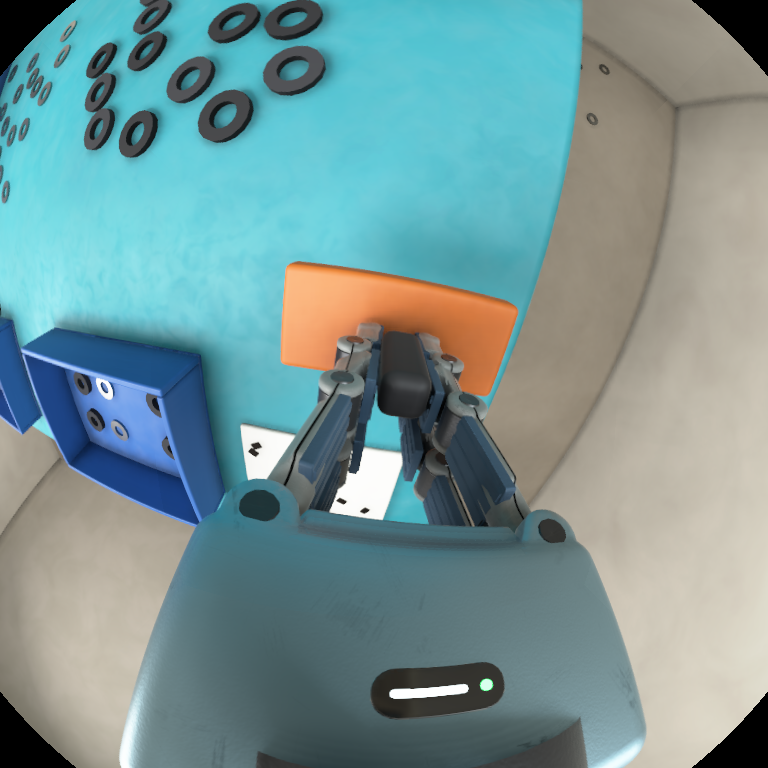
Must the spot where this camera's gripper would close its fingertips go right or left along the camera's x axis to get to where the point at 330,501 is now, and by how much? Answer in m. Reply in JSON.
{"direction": "left", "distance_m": 0.022}

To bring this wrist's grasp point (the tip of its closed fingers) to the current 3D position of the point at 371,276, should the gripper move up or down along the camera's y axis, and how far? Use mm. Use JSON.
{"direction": "up", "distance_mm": 55}

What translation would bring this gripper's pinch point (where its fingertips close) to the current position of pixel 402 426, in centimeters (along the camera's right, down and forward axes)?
(0.6, 2.2, 0.3)

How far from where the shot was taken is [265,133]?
0.636ft

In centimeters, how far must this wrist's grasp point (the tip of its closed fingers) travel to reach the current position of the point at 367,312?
4.0

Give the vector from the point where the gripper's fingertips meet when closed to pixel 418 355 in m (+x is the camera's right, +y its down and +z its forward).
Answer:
(0.010, -0.011, -0.035)

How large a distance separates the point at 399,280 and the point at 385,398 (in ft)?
0.240

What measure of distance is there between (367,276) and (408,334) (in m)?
0.038

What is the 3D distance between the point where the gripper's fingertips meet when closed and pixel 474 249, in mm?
185

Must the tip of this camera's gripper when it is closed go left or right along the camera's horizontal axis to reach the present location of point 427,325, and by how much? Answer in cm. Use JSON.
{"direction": "right", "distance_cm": 2.0}

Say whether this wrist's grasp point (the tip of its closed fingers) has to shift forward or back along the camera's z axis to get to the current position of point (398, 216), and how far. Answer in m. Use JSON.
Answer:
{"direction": "forward", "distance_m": 0.092}

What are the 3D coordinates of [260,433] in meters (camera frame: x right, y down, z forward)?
(-0.159, 0.064, 0.356)

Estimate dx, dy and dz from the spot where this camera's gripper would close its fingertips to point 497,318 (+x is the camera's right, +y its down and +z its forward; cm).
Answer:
(5.9, -3.6, 0.3)

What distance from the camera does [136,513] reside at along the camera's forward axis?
168.2 centimetres

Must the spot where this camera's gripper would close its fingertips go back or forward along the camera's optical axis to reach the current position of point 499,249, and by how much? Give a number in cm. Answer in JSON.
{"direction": "forward", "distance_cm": 10.3}

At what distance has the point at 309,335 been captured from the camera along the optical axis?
0.157 metres

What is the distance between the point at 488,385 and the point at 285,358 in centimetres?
12.1

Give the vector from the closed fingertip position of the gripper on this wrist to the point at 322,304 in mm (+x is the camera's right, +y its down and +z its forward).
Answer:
(-36, -42, 0)

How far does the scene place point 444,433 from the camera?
101 millimetres

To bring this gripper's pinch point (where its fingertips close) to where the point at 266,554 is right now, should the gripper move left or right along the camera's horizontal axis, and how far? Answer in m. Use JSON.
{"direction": "left", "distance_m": 0.022}
